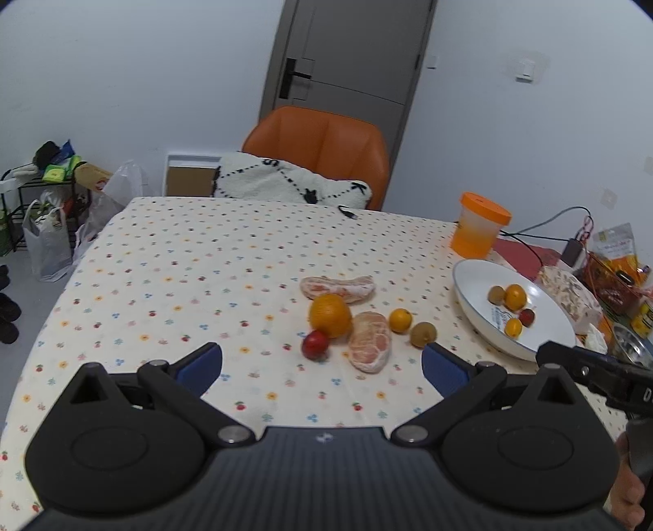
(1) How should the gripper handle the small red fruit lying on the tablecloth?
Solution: It should be grasped gently around its sides so that it is neither crushed nor allowed to roll away.
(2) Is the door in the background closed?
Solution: Yes, the door in the background is closed.
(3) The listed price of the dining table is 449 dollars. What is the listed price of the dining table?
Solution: 449 dollars
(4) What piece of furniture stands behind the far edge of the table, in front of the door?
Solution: An orange-brown chair
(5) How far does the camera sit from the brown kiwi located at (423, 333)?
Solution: 0.280 m.
